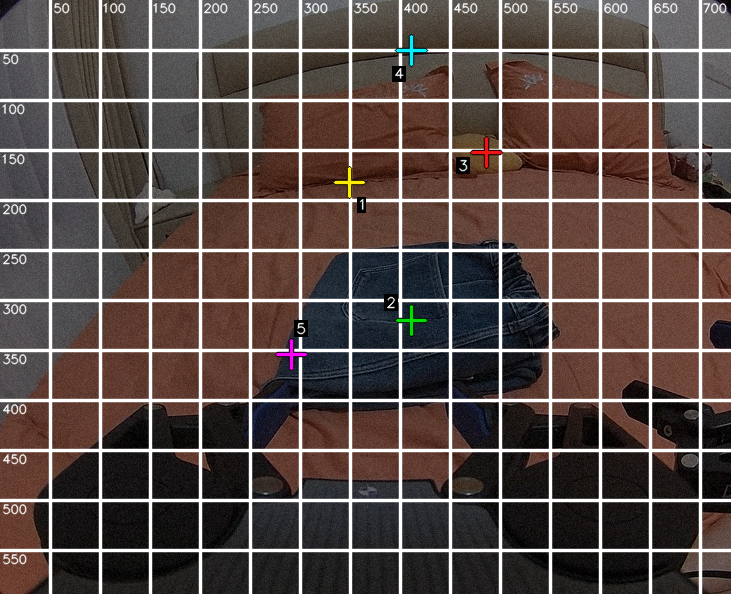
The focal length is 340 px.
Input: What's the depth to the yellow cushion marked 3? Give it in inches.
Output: 36.2 in.
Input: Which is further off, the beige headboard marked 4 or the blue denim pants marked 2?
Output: The beige headboard.
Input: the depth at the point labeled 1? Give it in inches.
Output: 39.5 in.
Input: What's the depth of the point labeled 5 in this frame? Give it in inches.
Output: 15.7 in.
